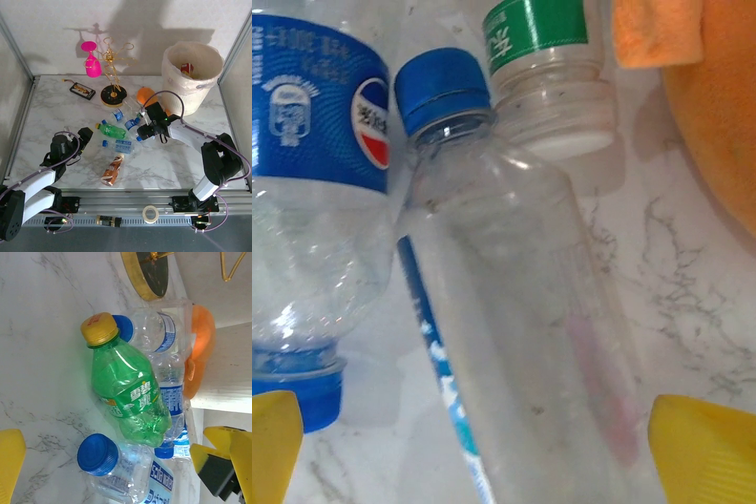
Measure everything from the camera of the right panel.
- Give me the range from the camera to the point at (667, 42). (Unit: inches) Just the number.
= 4.9
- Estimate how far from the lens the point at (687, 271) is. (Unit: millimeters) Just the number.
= 175
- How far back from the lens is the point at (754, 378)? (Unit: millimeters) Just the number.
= 176
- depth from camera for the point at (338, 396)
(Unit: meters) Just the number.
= 0.125
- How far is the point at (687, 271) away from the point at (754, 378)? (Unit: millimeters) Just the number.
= 52
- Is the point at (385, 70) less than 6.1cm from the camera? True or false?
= false
